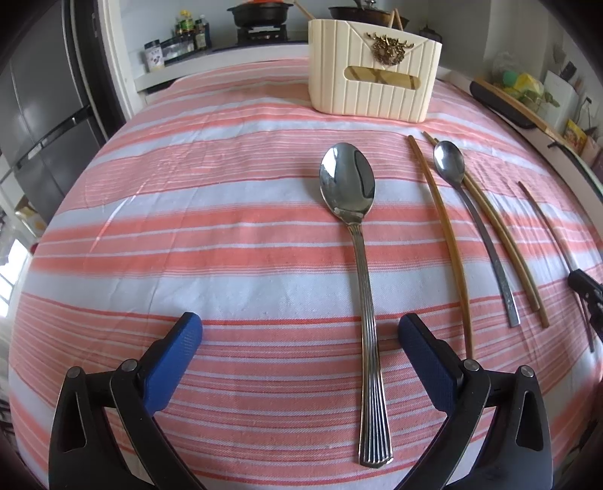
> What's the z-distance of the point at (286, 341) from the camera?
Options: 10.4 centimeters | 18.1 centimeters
10.4 centimeters
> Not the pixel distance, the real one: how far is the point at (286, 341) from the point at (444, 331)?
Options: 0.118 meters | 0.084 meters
0.084 meters
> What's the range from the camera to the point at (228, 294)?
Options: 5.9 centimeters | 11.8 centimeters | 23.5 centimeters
11.8 centimeters
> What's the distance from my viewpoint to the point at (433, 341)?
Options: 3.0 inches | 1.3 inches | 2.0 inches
3.0 inches
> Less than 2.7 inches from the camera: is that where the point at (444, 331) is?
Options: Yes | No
No
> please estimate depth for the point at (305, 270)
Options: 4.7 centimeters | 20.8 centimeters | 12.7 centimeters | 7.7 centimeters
12.7 centimeters
